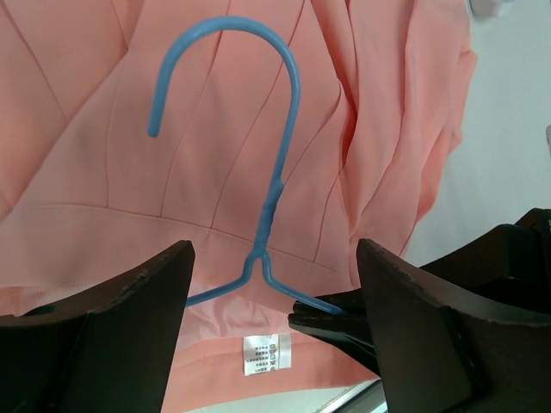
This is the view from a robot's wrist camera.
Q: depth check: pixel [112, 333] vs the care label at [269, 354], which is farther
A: That's the care label at [269, 354].
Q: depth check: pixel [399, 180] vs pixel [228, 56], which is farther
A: That's pixel [399, 180].
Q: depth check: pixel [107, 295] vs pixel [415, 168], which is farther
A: That's pixel [415, 168].
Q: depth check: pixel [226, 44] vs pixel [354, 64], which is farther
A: That's pixel [354, 64].
